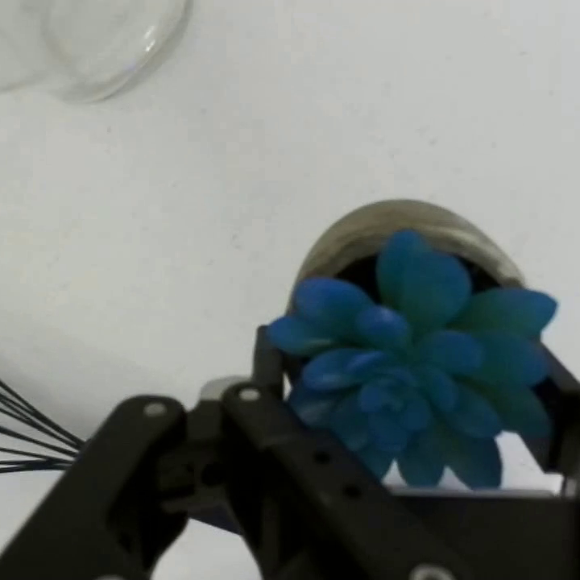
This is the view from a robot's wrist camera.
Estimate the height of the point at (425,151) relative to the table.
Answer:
0 in.
